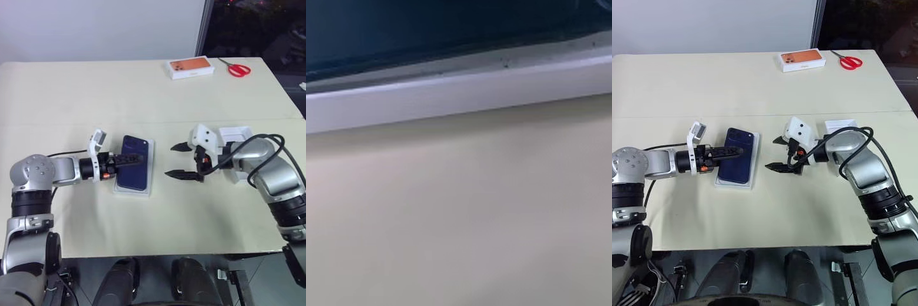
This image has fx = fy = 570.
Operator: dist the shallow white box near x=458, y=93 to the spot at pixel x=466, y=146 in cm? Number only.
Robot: 1.7
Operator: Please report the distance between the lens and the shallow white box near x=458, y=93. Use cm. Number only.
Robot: 17.3
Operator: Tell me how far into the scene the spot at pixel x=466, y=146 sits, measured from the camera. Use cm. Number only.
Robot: 17.7
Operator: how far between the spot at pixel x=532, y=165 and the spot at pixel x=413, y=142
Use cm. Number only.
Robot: 3.7
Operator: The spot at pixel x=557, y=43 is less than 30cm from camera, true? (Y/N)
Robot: Y.
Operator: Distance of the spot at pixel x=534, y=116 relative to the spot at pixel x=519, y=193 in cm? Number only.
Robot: 3.0
